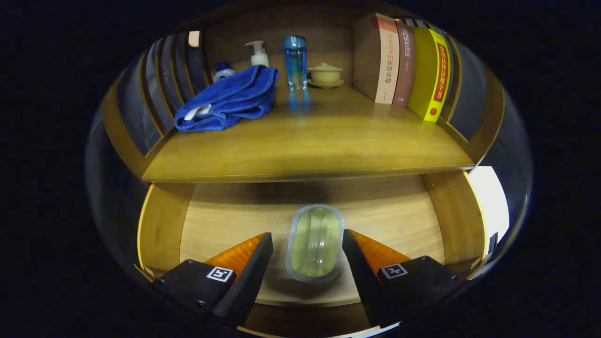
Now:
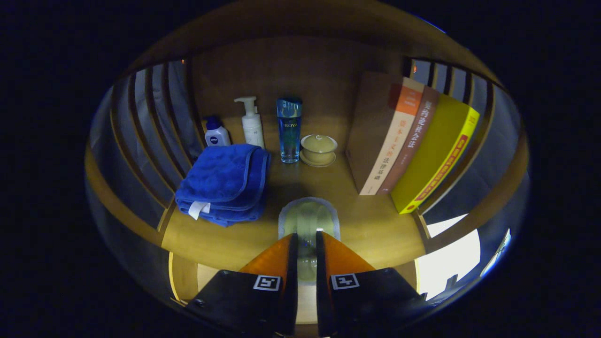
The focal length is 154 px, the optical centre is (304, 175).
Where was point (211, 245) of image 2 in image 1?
[198, 151]
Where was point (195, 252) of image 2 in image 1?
[176, 166]
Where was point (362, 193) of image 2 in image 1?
[378, 100]
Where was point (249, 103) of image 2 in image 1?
[258, 45]
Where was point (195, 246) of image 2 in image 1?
[179, 158]
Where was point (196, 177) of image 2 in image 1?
[201, 93]
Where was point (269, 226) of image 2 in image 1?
[275, 122]
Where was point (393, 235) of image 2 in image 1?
[427, 135]
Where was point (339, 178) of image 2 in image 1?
[350, 96]
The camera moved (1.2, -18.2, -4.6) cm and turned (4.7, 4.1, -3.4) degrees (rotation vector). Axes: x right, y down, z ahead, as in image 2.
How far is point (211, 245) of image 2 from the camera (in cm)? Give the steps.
Same point in image 1: (198, 151)
Lens distortion: too large to triangulate
Depth ≈ 21.5 cm
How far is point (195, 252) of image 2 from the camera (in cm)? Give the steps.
Same point in image 1: (176, 166)
Lens distortion: too large to triangulate
Depth ≈ 19.6 cm
